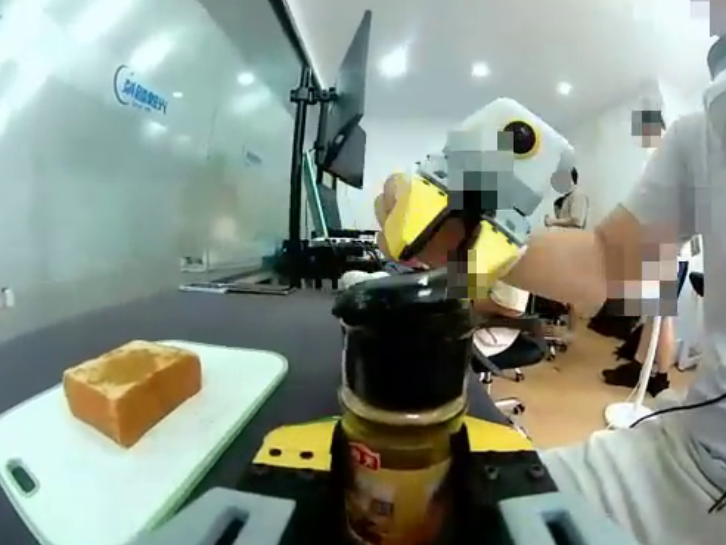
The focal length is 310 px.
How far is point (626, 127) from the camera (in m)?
1.920
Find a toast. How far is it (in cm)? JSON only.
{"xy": [145, 395], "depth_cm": 14.9}
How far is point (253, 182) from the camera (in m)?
1.360
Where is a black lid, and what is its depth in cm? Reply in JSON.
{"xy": [406, 350], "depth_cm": 7.7}
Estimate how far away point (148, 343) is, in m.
0.218
